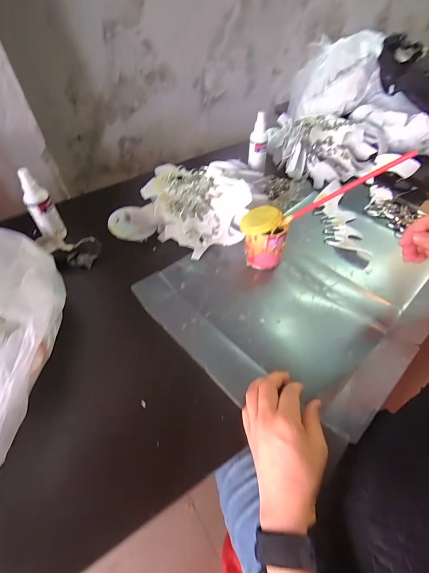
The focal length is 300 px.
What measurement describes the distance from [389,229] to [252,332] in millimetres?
358

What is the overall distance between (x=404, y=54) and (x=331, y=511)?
99.6 cm

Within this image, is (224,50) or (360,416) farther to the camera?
(224,50)

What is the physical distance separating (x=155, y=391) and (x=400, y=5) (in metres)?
1.431

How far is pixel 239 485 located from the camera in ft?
1.392

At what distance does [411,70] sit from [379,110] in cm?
9.4

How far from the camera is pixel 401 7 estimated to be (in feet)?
3.312

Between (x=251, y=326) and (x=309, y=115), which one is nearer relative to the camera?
(x=251, y=326)

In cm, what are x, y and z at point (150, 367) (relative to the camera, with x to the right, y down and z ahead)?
(-12.6, 16.0, 58.9)

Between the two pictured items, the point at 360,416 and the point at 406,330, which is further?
the point at 406,330

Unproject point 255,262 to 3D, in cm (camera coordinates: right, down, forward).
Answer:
(6.8, -4.1, 49.5)

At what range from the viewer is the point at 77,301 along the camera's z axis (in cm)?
53.4

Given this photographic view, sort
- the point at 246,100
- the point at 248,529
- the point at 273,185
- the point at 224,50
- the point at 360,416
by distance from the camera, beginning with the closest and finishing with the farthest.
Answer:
the point at 360,416 < the point at 248,529 < the point at 273,185 < the point at 224,50 < the point at 246,100

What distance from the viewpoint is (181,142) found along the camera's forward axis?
858 mm

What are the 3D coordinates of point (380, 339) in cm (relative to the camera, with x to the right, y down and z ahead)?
(23.3, 7.4, 41.6)

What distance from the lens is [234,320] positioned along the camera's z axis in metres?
0.441

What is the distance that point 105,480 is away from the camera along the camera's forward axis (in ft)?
1.653

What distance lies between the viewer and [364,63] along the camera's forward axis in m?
0.757

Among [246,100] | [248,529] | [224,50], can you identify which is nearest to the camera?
[248,529]

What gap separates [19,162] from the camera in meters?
0.550

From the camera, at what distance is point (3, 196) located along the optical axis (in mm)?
564

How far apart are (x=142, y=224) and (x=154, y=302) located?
6.66 inches

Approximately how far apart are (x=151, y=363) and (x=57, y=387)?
167mm
